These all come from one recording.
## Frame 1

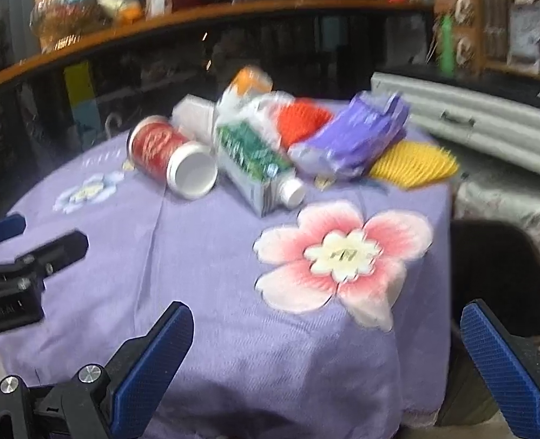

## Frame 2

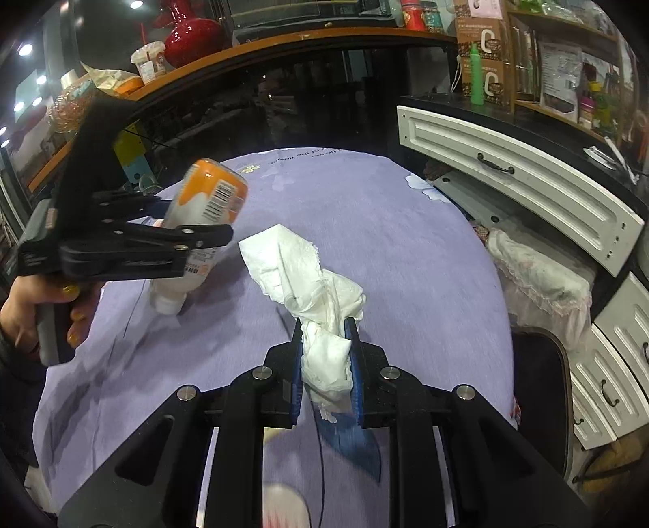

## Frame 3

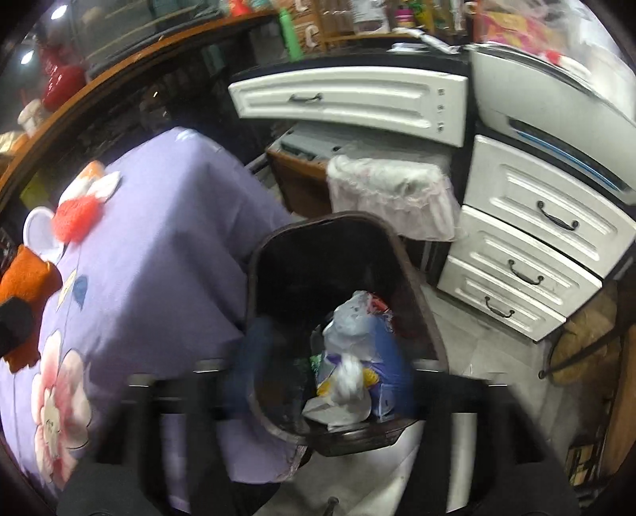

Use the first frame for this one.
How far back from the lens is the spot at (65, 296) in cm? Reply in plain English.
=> Looks like 27.3cm.
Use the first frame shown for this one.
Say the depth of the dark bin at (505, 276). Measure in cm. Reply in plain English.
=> It's roughly 52.9cm from the lens.
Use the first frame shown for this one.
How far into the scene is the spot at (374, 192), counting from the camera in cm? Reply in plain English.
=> Around 35.0cm.
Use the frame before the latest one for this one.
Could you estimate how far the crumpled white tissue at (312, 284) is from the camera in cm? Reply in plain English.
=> 12.8cm.
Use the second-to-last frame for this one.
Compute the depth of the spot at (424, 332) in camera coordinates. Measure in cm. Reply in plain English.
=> Looks like 16.0cm.
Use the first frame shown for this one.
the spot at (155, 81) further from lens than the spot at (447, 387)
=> yes
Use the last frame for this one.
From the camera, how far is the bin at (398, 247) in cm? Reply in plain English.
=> It's about 30.5cm away.
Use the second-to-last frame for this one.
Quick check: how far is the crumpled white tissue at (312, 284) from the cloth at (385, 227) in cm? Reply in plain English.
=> Estimated: 14.4cm.
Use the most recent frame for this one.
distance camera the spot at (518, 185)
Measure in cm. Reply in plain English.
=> The spot at (518, 185) sits about 34.2cm away.
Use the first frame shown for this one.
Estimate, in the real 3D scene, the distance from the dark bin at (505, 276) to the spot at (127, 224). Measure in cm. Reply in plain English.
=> Straight line: 65.7cm.
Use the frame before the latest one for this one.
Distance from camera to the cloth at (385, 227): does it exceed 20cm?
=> yes
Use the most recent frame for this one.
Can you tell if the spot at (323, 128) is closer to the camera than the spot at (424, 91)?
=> no
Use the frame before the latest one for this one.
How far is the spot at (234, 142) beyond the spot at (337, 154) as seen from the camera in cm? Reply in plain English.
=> Roughly 111.1cm farther from the camera.
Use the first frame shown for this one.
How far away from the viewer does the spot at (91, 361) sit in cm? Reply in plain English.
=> About 20.6cm from the camera.
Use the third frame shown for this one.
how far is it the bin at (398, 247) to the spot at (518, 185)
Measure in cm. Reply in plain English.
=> roughly 31.5cm
